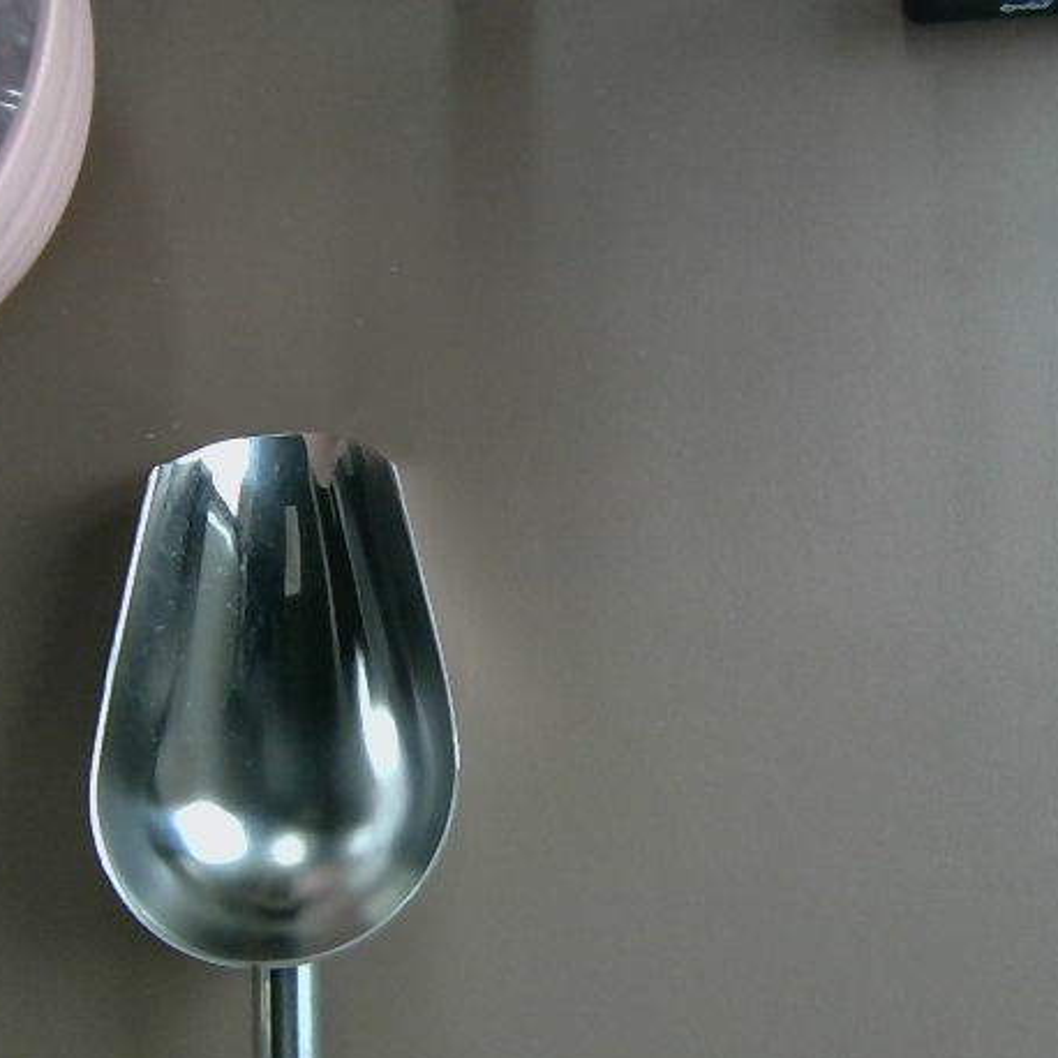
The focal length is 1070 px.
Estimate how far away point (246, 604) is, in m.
0.294
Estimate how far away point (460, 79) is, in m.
0.320
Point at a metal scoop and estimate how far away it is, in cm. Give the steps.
Location: (276, 768)
Edges: (98, 738), (454, 798)
Size in the image = sqrt((454 - 98)**2 + (798 - 738)**2) = 361 px
True size ~ 9.6 cm
Distance = focal length * true size / size in the image = 1070 * 9.6 / 361 = 28.5 cm
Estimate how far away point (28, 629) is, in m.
0.316
